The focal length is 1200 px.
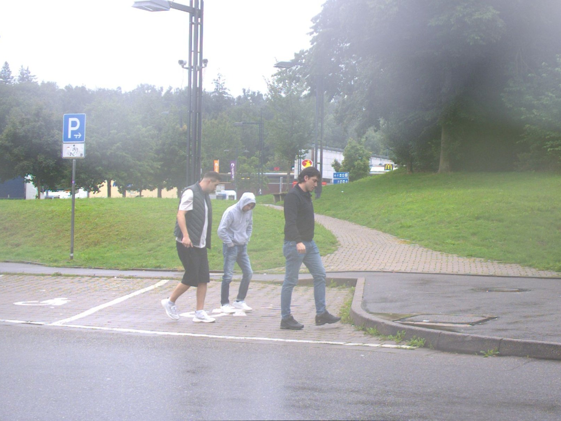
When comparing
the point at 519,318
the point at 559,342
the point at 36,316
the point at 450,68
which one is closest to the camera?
the point at 559,342

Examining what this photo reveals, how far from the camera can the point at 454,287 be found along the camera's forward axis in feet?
57.8

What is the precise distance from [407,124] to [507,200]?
67.2 ft

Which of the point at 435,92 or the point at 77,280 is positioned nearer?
the point at 77,280

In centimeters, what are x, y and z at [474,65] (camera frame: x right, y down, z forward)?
(808, -600, 5005)

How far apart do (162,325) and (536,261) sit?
366 inches

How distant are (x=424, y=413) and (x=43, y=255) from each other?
20042 mm

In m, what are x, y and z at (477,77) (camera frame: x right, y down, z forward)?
(7.78, -5.22, 47.40)

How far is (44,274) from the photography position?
2271 cm

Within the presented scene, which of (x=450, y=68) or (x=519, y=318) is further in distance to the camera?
(x=450, y=68)

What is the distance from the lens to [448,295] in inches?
642

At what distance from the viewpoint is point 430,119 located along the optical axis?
164ft

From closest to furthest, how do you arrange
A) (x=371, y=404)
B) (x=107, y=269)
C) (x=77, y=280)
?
(x=371, y=404) < (x=77, y=280) < (x=107, y=269)

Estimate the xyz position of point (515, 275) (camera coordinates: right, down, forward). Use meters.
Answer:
(3.78, 1.05, 19.33)

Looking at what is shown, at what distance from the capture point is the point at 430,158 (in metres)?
50.6

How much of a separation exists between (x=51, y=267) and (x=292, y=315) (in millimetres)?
10048

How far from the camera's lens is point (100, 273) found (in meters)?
22.3

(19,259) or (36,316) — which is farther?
(19,259)

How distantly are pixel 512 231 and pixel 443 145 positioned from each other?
23.2 m

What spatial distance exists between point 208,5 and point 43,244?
8.42 m

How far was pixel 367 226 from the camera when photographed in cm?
3251

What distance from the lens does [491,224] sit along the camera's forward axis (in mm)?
28273

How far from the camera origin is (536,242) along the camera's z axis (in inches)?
1050
